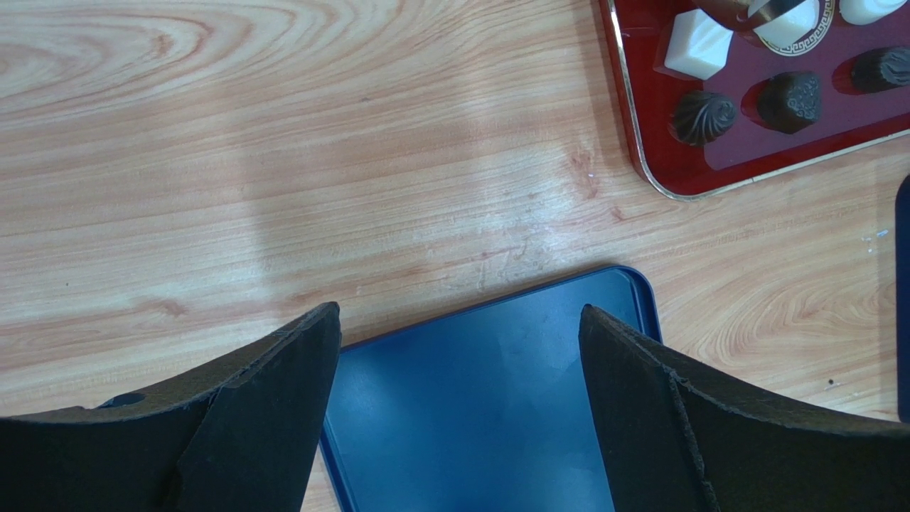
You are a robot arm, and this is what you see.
**Question:** Does a leftward nudge carry the dark swirl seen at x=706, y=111 away from the centre or toward the centre of the image?
**Answer:** toward the centre

**Question:** If I widen the canvas only on the side opposite where the dark swirl lies relative to the gripper, do I extend the left or right edge?
**Answer:** left

